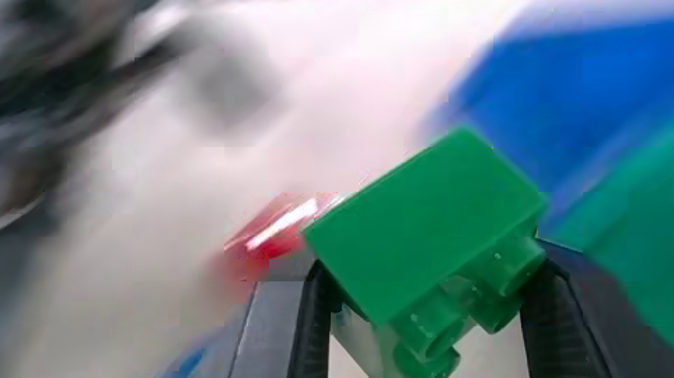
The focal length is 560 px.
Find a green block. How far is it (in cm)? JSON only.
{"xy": [429, 252], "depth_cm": 8.2}
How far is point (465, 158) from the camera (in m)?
0.091
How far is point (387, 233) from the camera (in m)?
0.084
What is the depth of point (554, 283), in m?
0.082
